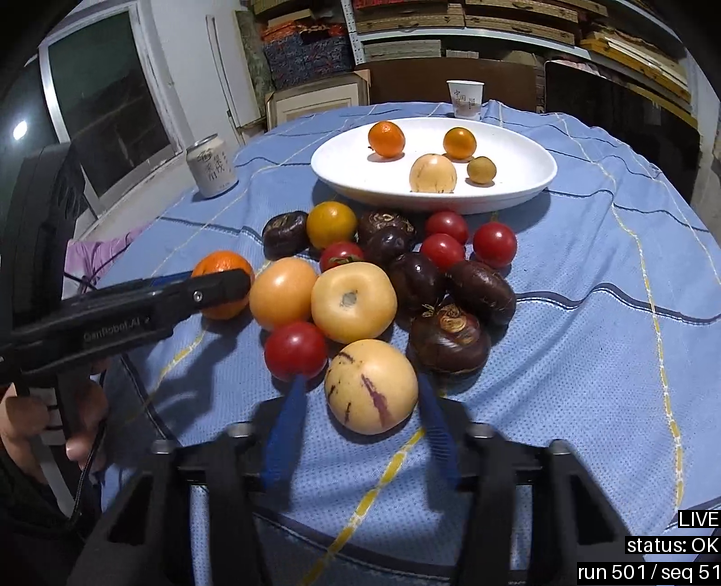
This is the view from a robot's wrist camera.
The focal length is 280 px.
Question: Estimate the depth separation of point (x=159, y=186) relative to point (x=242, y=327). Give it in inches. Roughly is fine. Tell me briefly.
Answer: Roughly 31 in farther from the camera.

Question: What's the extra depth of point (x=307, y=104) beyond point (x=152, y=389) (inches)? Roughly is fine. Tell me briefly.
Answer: Roughly 41 in farther from the camera.

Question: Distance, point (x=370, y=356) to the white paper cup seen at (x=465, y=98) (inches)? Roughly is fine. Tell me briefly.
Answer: 21 in

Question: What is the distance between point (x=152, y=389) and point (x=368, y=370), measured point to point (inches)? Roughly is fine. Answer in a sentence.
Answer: My estimate is 6 in.

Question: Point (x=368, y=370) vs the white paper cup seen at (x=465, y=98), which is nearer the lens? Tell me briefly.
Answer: Going with point (x=368, y=370).

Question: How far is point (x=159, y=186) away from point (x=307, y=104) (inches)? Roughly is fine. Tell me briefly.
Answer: Close to 35 in.

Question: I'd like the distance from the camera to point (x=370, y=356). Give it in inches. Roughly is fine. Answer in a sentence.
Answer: The camera is 4 in from point (x=370, y=356).

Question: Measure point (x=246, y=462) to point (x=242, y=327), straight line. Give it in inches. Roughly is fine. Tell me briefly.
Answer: ~5 in

